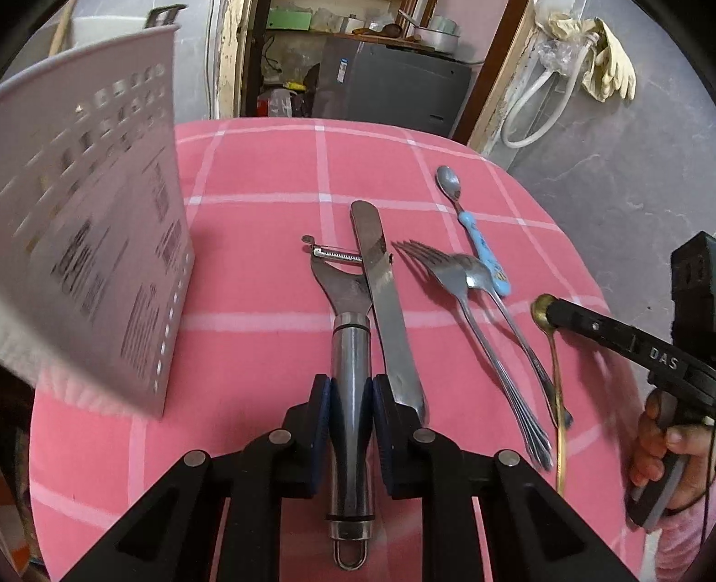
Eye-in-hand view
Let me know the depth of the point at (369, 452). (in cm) approximately 10.1cm
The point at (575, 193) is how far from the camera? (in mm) approximately 541mm
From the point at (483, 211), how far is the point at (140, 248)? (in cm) approximately 27.2cm
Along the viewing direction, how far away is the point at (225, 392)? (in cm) approximately 11.3cm
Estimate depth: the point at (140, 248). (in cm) approximately 8.2cm
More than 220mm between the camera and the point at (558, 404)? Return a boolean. false
